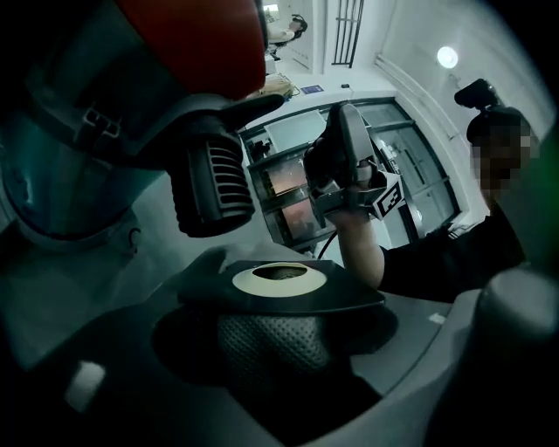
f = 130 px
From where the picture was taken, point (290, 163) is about 226.9 cm away.
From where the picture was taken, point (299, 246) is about 206.8 cm away.
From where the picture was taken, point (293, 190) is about 217.6 cm away.
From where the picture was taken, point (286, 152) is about 223.7 cm away.
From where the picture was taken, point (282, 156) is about 227.6 cm away.
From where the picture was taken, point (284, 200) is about 218.7 cm away.
